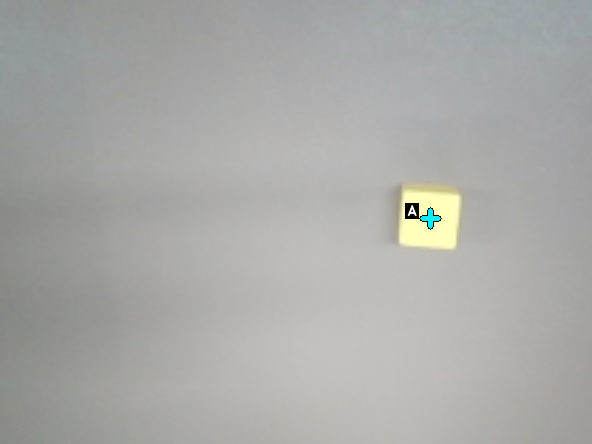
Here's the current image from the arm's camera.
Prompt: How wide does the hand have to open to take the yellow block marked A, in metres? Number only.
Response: 0.054

